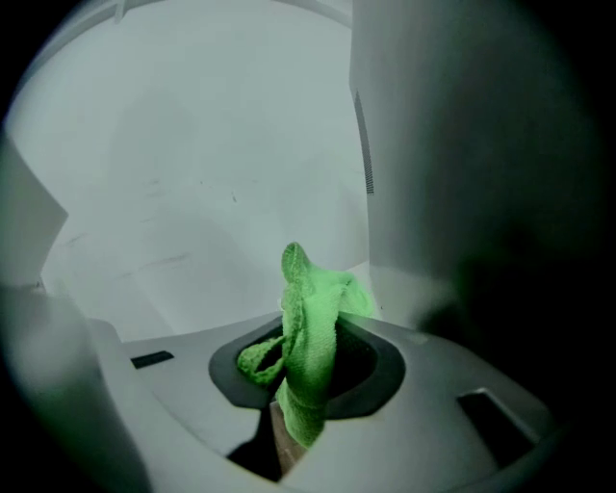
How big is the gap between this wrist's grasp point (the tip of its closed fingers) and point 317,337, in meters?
0.027

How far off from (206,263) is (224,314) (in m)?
0.165

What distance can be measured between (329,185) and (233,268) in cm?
39.0

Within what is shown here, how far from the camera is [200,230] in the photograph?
313 millimetres

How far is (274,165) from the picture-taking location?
0.372 meters

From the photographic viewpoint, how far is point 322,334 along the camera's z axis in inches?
3.32

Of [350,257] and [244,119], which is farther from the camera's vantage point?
[350,257]

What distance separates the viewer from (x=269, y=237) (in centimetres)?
40.2

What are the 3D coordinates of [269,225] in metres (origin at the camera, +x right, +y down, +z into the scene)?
(-0.117, -0.049, 0.395)

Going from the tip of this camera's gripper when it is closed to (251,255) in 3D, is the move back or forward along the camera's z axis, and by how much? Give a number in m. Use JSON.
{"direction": "forward", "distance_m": 0.280}

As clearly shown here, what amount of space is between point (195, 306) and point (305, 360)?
0.422 m

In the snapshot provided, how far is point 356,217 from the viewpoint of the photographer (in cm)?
53.7

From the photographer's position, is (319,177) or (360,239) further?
(360,239)

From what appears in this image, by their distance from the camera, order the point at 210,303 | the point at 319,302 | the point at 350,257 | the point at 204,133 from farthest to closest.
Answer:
the point at 350,257
the point at 210,303
the point at 204,133
the point at 319,302

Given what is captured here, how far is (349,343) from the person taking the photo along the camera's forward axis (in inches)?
2.96

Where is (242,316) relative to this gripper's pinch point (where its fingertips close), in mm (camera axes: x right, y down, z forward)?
(-205, 171, 289)

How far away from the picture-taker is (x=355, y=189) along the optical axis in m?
0.514

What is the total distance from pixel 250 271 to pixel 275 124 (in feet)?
1.410

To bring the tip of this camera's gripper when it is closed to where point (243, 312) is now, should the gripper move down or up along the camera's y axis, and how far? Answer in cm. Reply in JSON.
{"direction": "down", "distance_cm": 15.8}

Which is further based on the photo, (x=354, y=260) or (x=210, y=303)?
(x=354, y=260)

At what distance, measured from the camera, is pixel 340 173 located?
47.2 centimetres

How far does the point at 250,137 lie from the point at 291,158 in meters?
0.128

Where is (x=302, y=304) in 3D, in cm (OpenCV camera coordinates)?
(-0.6, 4.1, 9.3)

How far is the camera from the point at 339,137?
44.7 cm

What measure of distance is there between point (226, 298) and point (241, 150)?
40.7 centimetres

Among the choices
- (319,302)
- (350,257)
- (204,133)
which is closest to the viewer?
(319,302)

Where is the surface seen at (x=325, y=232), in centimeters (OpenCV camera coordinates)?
(5.0, -3.6, 48.2)
